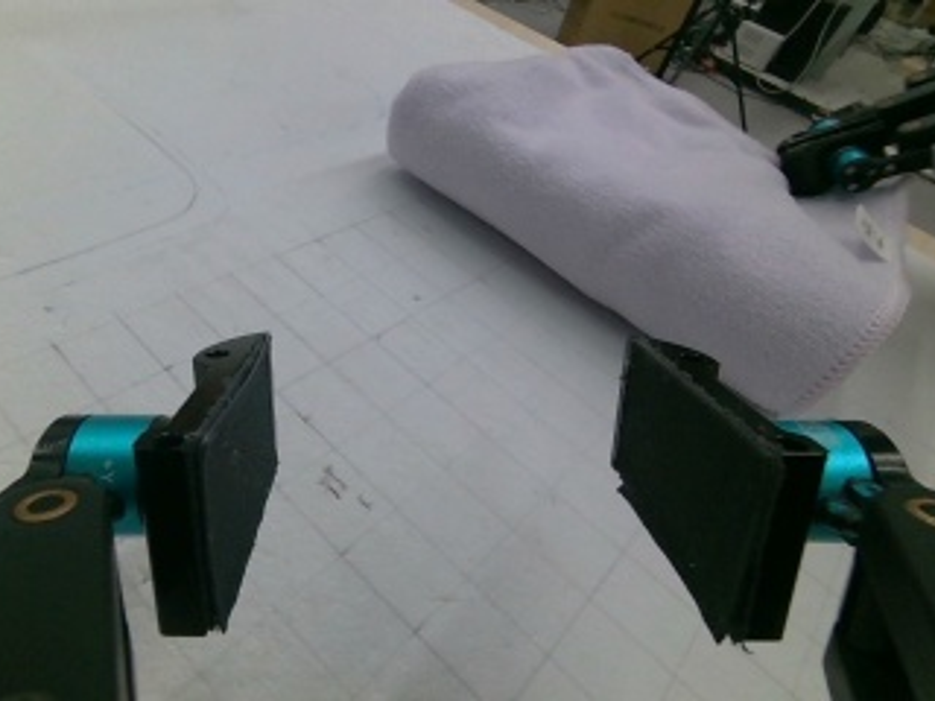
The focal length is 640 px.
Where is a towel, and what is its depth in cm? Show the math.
Location: (641, 191)
Edges: (475, 65), (889, 328)
Span in the image = sqrt((889 - 475)**2 + (328 - 65)**2) = 490 px
Real span ~ 16.9 cm
Depth = focal length * real span / span in the image = 640 * 16.9 / 490 = 22.1 cm
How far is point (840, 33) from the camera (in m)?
2.769
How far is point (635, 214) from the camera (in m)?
0.214
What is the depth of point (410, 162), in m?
0.265
